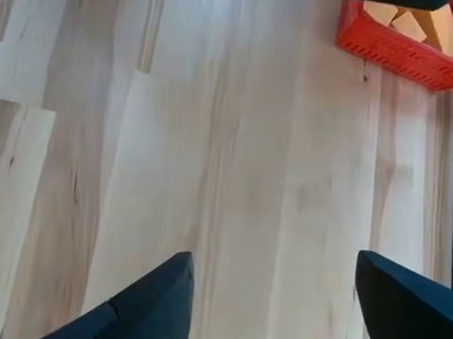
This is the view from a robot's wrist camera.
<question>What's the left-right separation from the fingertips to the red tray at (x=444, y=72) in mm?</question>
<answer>Right: 176 millimeters.</answer>
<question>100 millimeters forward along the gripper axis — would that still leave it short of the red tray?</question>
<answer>Yes.</answer>
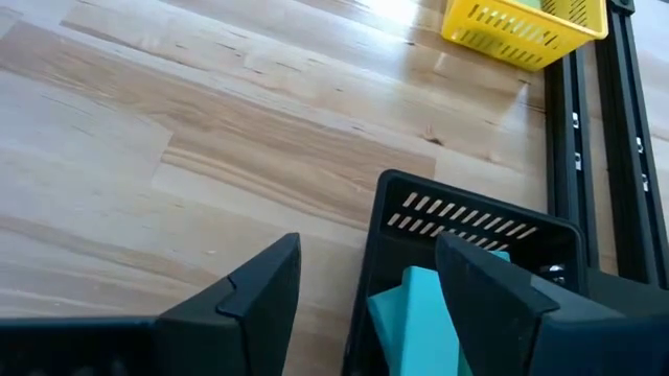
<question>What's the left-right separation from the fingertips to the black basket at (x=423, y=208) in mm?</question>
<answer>Right: 35 millimeters.</answer>
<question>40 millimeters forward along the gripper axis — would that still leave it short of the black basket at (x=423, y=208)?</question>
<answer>Yes.</answer>
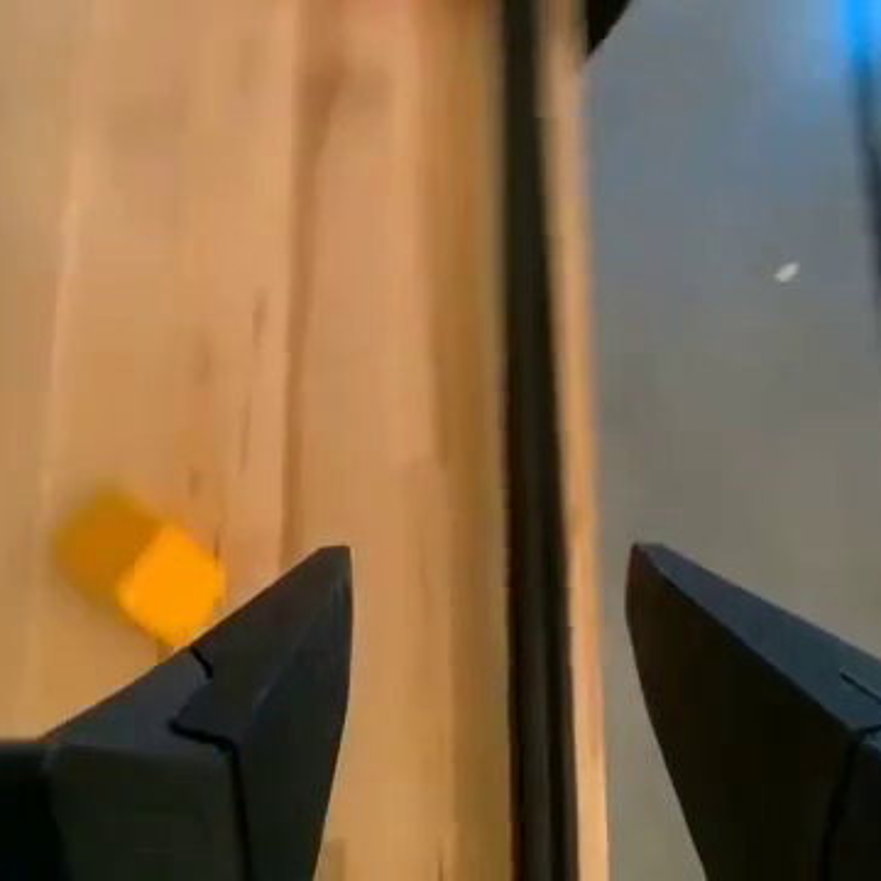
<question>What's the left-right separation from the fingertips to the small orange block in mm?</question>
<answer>Left: 110 millimeters.</answer>
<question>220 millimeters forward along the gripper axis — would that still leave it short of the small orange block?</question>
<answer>No.</answer>
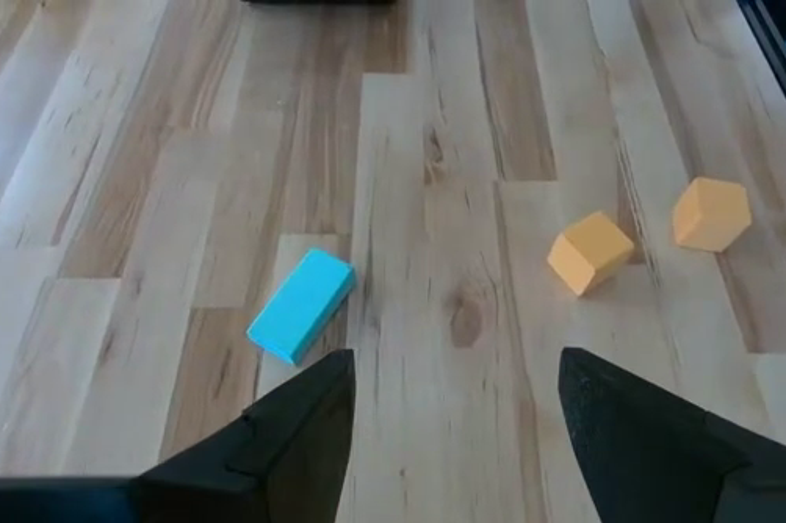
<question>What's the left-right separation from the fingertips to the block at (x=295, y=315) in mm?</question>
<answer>Left: 75 millimeters.</answer>
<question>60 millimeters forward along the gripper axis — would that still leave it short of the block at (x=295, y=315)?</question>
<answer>Yes.</answer>
